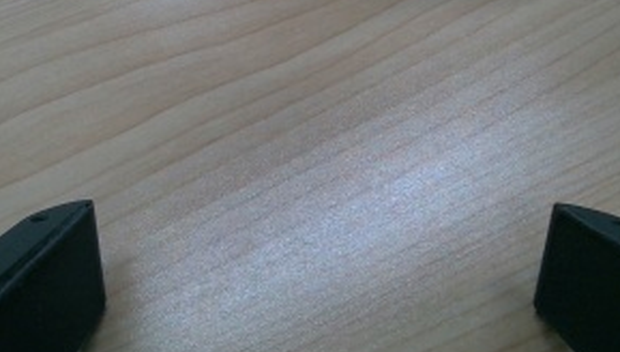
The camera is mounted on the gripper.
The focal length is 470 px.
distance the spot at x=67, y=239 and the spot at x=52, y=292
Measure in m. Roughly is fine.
That's roughly 0.01 m.
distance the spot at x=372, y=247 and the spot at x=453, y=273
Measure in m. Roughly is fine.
That's roughly 0.02 m.
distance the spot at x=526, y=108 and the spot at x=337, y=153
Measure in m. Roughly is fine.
That's roughly 0.05 m.
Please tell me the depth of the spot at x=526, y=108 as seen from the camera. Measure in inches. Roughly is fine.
It's roughly 5 in from the lens.
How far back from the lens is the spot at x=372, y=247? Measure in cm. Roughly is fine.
Around 11 cm.
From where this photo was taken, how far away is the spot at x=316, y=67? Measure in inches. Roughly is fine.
5 in from the camera.
